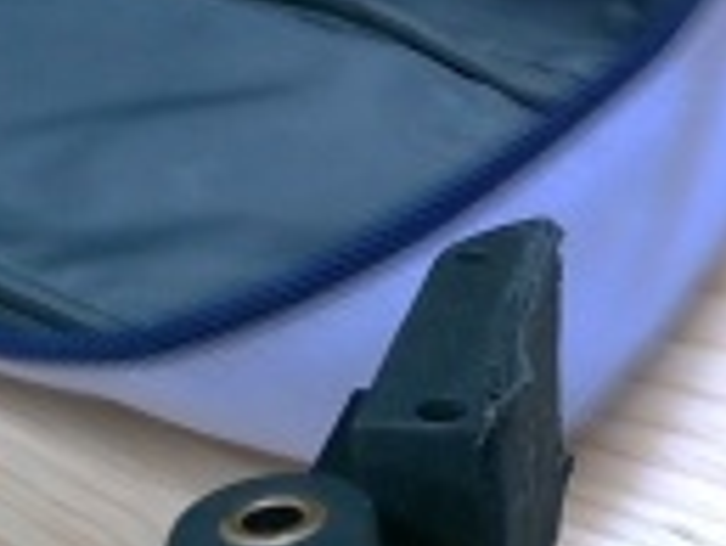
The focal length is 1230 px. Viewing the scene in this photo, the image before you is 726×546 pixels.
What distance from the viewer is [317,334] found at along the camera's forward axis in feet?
0.459

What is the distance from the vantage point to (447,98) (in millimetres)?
221

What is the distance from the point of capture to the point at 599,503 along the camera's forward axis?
168mm

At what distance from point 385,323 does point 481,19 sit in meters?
0.105

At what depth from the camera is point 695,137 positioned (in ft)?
0.559

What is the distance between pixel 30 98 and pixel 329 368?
0.411 ft

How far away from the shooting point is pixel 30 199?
226mm

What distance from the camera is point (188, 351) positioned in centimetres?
15.0

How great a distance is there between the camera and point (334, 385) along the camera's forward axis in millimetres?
147

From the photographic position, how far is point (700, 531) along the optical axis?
0.161 metres

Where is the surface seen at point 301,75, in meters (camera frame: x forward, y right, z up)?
(0.235, -0.010, 0.036)

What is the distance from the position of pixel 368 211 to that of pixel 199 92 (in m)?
0.050

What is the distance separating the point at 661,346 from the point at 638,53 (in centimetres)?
4.7

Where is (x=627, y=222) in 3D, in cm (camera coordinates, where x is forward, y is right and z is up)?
(16.2, 3.6, 0.7)

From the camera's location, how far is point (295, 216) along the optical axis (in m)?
0.208

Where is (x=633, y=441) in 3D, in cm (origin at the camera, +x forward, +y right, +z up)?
(17.4, 3.9, -2.5)
